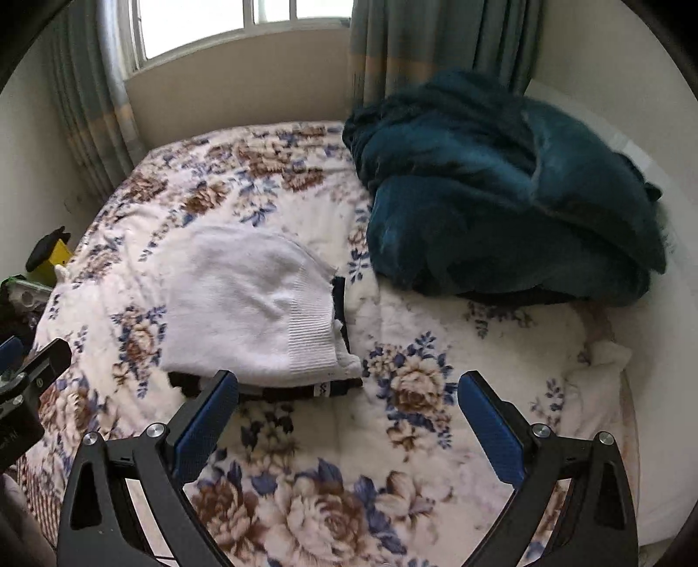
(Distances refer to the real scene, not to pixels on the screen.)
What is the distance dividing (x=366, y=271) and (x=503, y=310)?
1.030ft

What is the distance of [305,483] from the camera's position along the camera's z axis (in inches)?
15.23

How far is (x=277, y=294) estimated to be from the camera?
1.470 feet

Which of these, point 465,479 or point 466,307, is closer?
point 465,479

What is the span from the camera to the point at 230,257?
1.466 ft

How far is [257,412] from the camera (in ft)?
1.490

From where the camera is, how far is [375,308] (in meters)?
0.544

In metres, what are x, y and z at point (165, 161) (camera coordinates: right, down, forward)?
(-0.794, -0.592, 0.871)

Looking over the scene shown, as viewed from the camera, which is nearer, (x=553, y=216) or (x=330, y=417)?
(x=553, y=216)

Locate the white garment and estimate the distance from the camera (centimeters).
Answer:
(253, 309), 42.2 centimeters

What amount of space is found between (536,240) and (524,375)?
0.254 metres

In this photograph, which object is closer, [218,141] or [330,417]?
[330,417]

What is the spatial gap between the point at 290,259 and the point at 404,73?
42.39 inches

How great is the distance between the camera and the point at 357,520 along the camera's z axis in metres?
0.349

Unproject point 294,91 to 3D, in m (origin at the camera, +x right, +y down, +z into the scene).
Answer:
(-0.247, -0.991, 1.011)

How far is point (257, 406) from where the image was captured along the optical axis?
1.511ft

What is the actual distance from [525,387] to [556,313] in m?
0.217

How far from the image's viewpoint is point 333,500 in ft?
1.217
